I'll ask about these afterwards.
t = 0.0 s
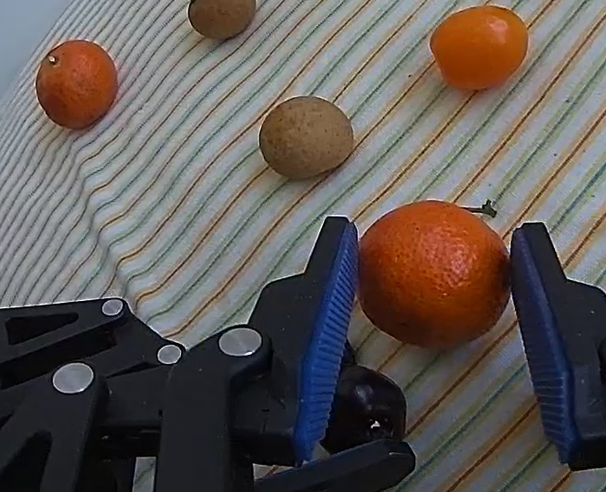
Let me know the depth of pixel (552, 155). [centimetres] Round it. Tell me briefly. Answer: It's roughly 14 centimetres from the lens.
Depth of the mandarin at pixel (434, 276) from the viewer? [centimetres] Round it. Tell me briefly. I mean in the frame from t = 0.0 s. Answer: Its depth is about 12 centimetres.
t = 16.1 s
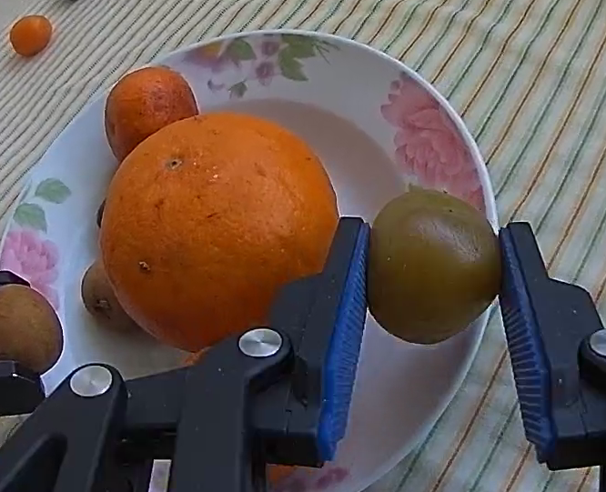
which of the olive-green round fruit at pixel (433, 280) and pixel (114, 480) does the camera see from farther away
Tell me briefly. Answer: Looks like the olive-green round fruit at pixel (433, 280).
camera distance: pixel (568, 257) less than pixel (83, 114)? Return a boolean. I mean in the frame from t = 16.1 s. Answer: True
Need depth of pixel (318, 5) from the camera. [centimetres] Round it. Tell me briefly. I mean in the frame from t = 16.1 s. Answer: Close to 25 centimetres.
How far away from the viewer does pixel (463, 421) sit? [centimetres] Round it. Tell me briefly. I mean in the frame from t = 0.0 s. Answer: Pixel (463, 421) sits about 13 centimetres away.
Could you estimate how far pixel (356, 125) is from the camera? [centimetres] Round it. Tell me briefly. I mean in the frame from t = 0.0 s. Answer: Approximately 17 centimetres.
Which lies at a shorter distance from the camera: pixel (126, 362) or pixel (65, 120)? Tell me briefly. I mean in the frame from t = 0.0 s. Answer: Pixel (126, 362) is in front.
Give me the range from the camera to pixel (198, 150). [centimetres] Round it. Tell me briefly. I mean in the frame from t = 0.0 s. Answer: Somewhere near 20 centimetres.
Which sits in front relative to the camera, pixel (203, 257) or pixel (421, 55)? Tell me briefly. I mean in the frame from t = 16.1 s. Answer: Going with pixel (203, 257).
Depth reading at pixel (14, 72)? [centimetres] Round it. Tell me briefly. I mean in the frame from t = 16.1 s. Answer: 31 centimetres or so.
